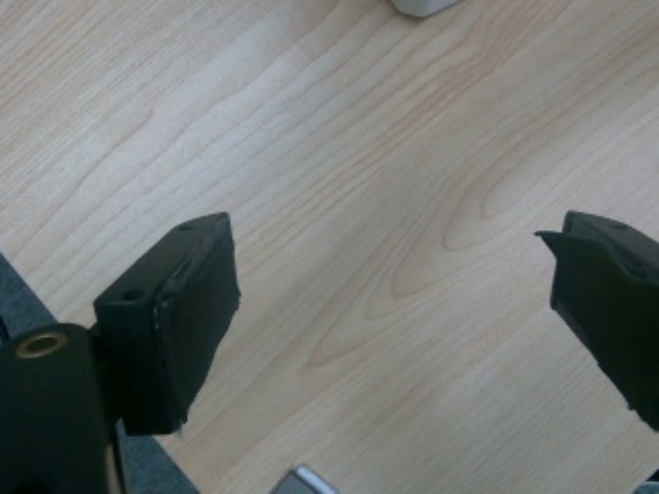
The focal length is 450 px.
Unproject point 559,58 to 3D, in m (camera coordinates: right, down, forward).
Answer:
(0.104, -0.086, 0.195)

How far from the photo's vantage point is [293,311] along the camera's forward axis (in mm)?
198

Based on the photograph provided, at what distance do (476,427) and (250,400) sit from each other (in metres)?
0.099

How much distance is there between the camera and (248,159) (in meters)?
0.202

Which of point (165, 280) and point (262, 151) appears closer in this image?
point (165, 280)

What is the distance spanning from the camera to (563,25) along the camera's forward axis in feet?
0.640

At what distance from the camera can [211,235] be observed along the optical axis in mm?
97

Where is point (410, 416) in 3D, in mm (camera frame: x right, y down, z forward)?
(36, 74, 192)

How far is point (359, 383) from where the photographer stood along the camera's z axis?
0.638 ft

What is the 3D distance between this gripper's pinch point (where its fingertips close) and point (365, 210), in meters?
0.089

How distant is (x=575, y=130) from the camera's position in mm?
193

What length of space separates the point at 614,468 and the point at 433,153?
0.523ft

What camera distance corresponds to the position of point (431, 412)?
7.55 inches

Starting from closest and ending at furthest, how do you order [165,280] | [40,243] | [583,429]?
1. [165,280]
2. [583,429]
3. [40,243]

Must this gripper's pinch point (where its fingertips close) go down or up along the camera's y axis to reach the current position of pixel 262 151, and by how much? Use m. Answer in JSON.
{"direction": "up", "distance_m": 0.045}

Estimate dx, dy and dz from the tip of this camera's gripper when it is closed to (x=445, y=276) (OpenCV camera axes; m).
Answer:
(0.033, 0.011, 0.084)

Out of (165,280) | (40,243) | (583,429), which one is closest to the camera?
(165,280)

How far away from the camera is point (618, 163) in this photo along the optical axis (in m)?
0.191

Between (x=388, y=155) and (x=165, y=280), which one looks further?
(x=388, y=155)

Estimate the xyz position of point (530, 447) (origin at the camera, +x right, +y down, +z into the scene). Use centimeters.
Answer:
(8.8, 8.8, 18.8)

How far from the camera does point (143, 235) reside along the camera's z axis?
0.204 metres

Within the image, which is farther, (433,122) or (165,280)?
(433,122)

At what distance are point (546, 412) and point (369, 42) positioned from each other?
0.183 metres

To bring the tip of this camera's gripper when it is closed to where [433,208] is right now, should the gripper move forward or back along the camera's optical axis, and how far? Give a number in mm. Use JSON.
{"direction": "forward", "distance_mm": 85}

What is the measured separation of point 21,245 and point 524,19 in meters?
0.247

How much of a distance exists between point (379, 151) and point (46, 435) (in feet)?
0.548
